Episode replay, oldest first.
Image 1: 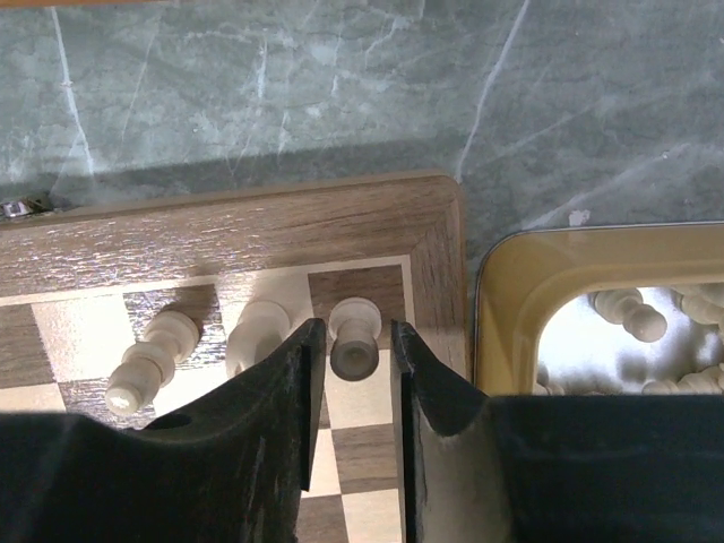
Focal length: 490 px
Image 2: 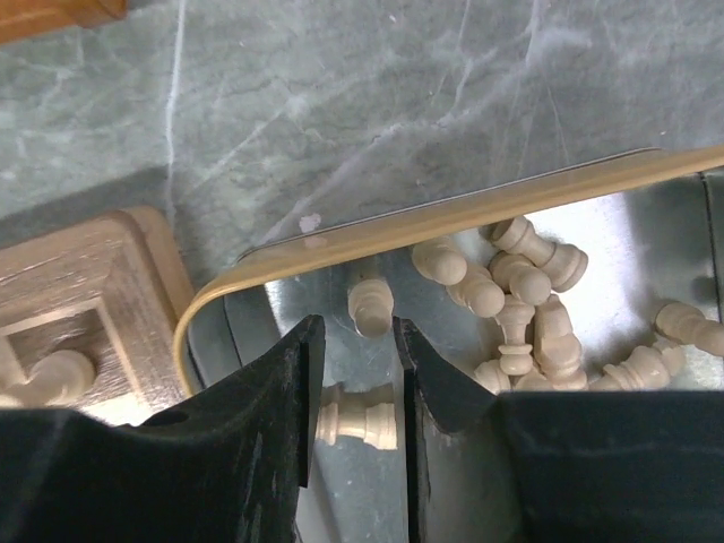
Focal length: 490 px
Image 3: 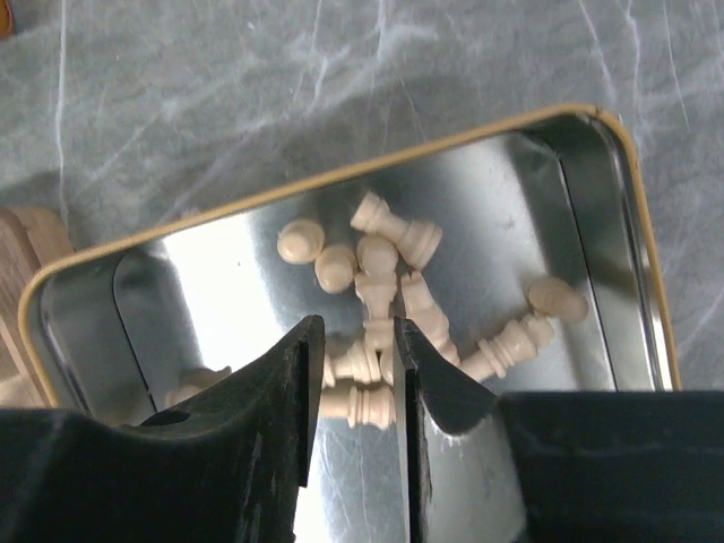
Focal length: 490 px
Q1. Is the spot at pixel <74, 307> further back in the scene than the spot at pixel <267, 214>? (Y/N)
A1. N

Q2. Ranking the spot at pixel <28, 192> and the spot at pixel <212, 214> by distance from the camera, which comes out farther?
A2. the spot at pixel <28, 192>

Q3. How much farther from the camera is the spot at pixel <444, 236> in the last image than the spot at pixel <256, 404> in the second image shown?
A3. 0.11m

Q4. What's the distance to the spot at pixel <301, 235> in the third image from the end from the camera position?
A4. 0.16m

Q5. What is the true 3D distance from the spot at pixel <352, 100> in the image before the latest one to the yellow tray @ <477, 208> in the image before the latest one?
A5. 0.07m

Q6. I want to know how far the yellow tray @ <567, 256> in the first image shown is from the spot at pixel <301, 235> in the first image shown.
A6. 0.08m

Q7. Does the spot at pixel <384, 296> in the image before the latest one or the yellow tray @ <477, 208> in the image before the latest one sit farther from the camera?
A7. the spot at pixel <384, 296> in the image before the latest one

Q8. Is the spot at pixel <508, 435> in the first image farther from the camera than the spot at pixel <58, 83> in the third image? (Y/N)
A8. N

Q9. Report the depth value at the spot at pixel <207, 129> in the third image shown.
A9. 0.19m

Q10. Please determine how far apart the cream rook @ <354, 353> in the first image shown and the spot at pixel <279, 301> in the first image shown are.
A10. 0.04m

